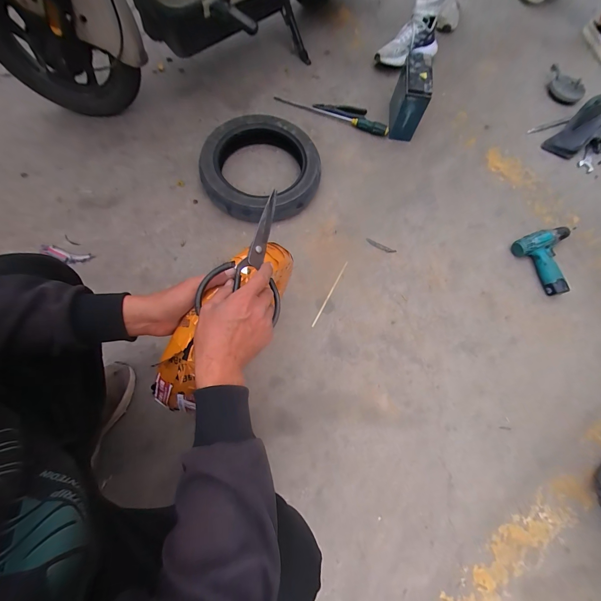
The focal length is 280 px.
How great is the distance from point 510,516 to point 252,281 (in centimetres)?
80.4

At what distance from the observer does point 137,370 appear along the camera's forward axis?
2.236 feet

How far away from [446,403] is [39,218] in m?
1.17

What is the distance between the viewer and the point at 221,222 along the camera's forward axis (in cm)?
80.7

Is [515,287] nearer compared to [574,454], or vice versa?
[574,454]

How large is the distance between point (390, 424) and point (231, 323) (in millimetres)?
548

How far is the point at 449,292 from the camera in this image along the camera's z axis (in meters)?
0.81

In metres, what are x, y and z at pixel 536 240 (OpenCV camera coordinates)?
(0.683, -0.175, 0.813)

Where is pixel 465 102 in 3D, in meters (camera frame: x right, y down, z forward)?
(0.619, -0.745, 1.054)

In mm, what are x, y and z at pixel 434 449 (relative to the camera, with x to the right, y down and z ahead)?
(325, 361, 679)

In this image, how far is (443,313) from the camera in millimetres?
789

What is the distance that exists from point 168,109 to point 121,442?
96.0 cm

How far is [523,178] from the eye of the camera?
95.8 cm

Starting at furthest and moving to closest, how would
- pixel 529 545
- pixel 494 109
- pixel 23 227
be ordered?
pixel 494 109 → pixel 23 227 → pixel 529 545

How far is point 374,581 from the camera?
0.60 meters

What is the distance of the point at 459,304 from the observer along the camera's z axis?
798 millimetres

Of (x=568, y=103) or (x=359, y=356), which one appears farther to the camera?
(x=568, y=103)

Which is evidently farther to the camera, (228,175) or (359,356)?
(228,175)

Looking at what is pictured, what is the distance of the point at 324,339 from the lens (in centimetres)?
74.0

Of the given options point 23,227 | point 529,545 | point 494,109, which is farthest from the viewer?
point 494,109

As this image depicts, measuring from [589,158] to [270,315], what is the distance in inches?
52.72

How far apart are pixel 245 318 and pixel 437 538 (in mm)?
696

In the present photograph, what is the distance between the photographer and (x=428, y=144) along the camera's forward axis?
972 mm
